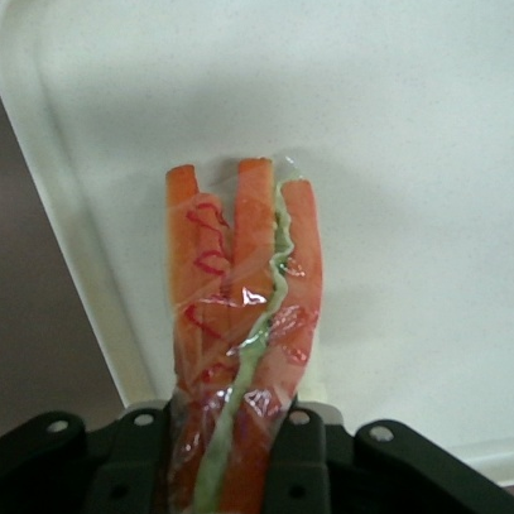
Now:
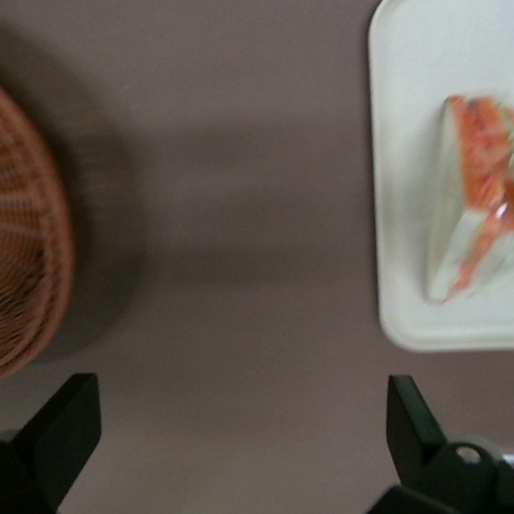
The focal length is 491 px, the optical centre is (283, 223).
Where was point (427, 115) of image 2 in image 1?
[154, 197]
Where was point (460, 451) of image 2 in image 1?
on the gripper
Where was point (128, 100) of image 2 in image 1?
out of view
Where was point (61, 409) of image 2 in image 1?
on the gripper
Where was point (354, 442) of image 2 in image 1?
out of view
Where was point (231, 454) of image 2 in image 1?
out of view
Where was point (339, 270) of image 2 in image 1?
hidden
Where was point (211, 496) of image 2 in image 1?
out of view
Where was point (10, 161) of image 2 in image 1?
out of view
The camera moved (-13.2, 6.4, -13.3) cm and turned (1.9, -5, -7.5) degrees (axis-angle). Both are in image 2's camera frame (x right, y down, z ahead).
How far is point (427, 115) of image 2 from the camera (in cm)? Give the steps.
In image 1: (154, 197)
Lens distortion: small
Corrected for the turn = (154, 197) rotated by (-1.9, 5, 7.5) degrees = (202, 200)
Shift in x = 202 - 427 = -225 px
Pixels from centre = 202 - 283 = -81 px
Depth = (focal length * move right - pixels from centre * move ahead) / shift = (491 * (-13.2) - (-81) * (-13.3)) / (-225) = (-6481.2 - 1077.3) / (-225) = -7558.5 / (-225) = 33.6 cm
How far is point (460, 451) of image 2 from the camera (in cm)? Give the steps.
In image 1: it moves with the camera, so can't triangulate
Depth ~ 10.4 cm
